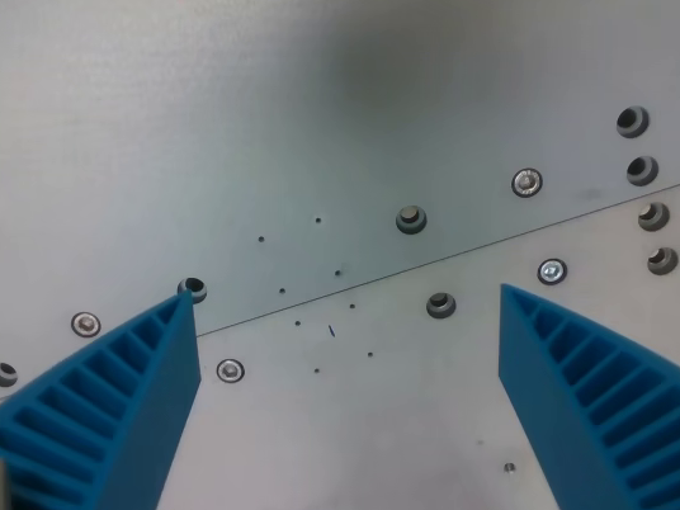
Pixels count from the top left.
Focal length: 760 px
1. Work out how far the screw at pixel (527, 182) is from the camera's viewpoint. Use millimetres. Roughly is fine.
449mm
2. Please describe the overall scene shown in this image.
The camera looks down at a pale grey surface divided by a thin diagonal seam. Round holes and fasteners are scattered on both sides of the seam. Two blue, ribbed gripper fingers enter from the lower left and lower right, and no object is held between them.
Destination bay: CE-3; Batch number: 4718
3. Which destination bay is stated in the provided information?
Bay CE-3
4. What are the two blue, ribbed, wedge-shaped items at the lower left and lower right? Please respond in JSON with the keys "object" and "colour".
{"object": "gripper fingers", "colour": "blue"}
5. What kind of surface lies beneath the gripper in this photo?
It is a flat, grey metallic surface with holes and fasteners in it.
